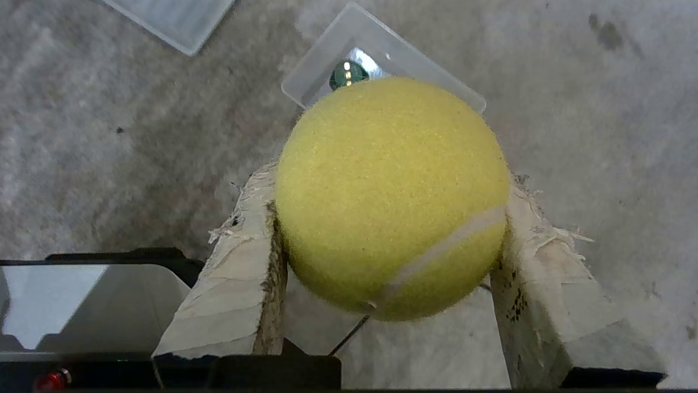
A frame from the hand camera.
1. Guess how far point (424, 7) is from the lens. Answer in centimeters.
Point (424, 7) sits about 66.3 centimeters away.
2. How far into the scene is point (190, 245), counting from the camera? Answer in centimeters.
Roughly 65.1 centimeters.
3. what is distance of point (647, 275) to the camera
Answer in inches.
24.2 inches, roughly.
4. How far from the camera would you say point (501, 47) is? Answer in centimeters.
I'd estimate 64.9 centimeters.
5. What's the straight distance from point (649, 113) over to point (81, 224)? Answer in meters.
About 0.995 meters.
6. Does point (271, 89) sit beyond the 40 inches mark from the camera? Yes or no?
No
